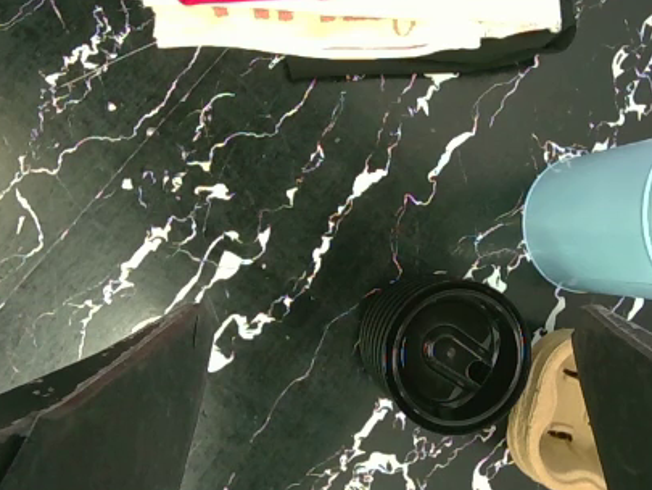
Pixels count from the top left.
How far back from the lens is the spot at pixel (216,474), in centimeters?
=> 42.0 cm
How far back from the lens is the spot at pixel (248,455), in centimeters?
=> 42.4 cm
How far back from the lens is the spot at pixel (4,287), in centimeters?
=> 39.7 cm
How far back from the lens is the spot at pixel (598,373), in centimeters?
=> 12.8 cm
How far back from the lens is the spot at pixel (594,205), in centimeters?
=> 38.0 cm
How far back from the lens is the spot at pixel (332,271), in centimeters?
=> 43.5 cm
